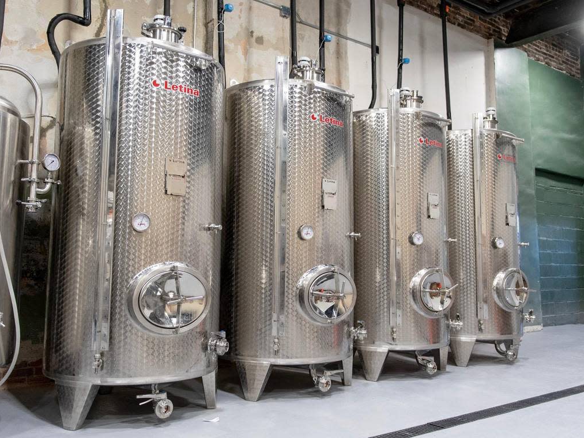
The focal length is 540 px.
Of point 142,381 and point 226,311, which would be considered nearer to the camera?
point 142,381

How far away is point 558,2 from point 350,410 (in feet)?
21.0

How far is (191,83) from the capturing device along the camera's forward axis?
10.8 feet

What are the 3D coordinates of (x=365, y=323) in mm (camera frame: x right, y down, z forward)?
(591, 833, 4332)

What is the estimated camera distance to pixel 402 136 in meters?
4.48

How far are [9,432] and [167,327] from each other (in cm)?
93

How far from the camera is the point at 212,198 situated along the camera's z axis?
11.0 ft

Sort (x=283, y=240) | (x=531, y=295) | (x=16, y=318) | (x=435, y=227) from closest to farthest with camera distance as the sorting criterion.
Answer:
(x=16, y=318) → (x=283, y=240) → (x=435, y=227) → (x=531, y=295)

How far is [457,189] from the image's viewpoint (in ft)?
17.1

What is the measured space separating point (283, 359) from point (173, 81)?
1.90m

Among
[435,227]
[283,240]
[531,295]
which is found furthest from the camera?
[531,295]

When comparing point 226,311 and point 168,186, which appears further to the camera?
point 226,311

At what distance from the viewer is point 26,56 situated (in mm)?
3985

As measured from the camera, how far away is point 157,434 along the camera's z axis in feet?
9.31

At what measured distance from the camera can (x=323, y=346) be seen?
3.73 metres

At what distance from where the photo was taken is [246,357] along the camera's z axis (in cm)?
366

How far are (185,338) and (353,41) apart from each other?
4036 millimetres

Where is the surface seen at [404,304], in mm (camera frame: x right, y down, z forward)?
(901, 678, 4308)

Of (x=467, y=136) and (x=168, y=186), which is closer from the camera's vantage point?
(x=168, y=186)

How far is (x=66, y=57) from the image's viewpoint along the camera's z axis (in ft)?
10.9

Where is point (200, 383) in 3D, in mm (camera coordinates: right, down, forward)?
(-701, 1260, 4159)

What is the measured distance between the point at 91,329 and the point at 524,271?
6.20m

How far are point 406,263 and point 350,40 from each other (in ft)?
9.14
